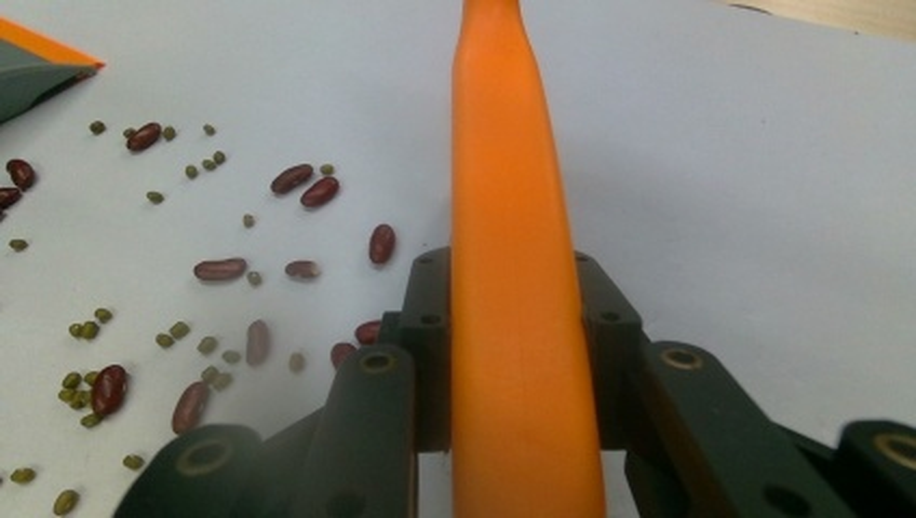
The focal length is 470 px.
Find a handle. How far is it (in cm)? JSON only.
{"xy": [515, 216], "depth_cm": 8.6}
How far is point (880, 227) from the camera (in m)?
0.165
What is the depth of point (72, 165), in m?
0.200
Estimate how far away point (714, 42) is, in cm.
22.6
